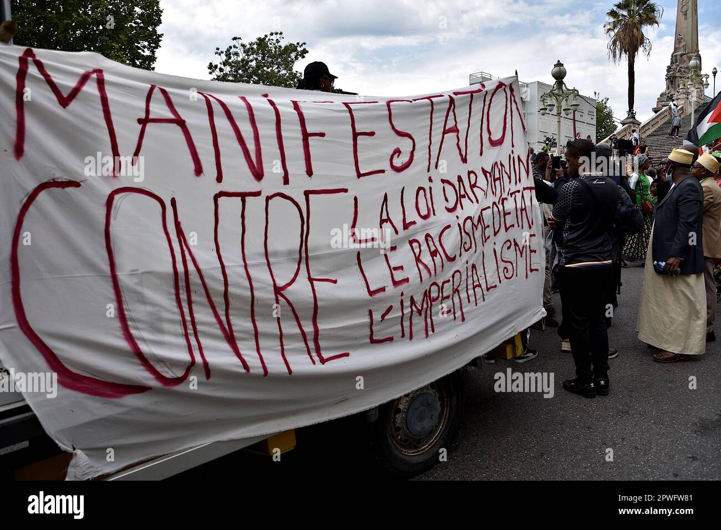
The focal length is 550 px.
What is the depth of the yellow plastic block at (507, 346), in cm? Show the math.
Edge pixels: (486, 358), (521, 337)
Actual size: about 27.5 cm
Size in the image = sqrt((521 - 486)^2 + (358 - 337)^2) = 41 px
Depth = focal length * actual size / size in the image = 550 * 27.5 / 41 = 368.9 cm
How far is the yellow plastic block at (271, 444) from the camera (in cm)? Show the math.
Edge pixels: (247, 450), (294, 430)
Actual size: about 21.9 cm
Size in the image = sqrt((294 - 247)^2 + (450 - 430)^2) = 51 px
Depth = focal length * actual size / size in the image = 550 * 21.9 / 51 = 236.2 cm
